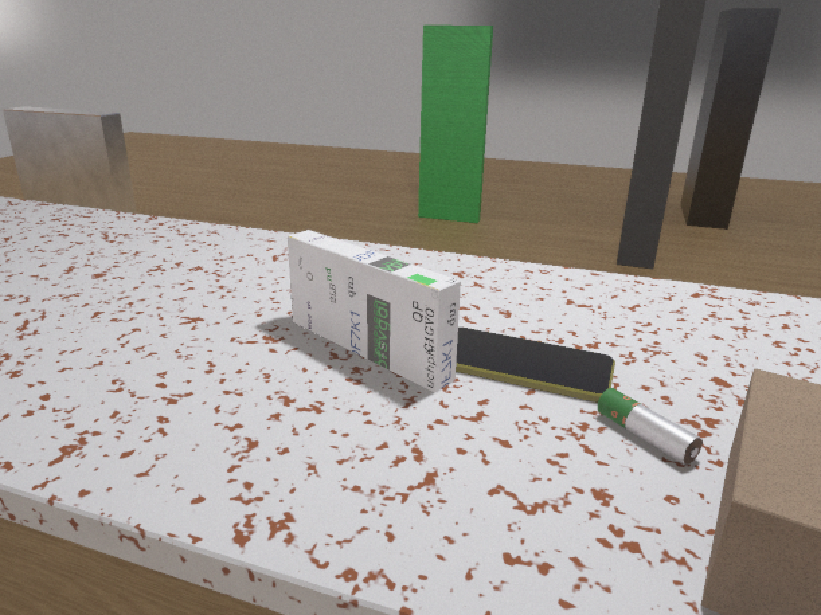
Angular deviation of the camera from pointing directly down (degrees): 65°
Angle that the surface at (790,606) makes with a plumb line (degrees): 0°
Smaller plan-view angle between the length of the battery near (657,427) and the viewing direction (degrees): 35°
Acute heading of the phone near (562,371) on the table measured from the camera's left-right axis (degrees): 22°
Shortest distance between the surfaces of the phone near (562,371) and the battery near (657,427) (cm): 0.8 cm
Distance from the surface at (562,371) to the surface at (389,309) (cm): 15.0 cm
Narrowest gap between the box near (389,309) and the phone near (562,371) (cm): 0.5 cm
